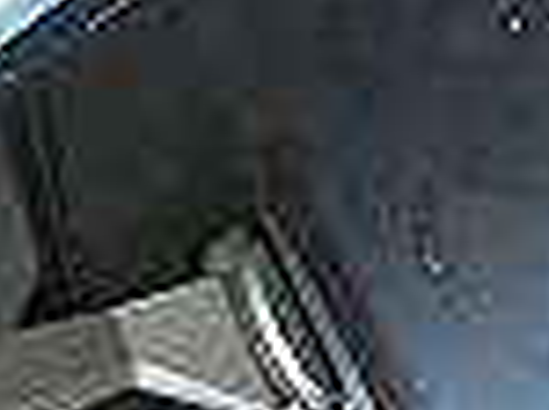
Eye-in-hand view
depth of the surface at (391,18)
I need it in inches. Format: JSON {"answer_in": 16.6}
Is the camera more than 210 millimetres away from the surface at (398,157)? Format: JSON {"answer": true}
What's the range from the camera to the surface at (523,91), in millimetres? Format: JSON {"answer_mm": 385}
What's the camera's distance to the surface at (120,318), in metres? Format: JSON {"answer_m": 0.267}
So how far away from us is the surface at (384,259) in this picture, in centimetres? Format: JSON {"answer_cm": 39.9}
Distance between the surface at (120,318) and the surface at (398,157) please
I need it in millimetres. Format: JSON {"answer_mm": 214}
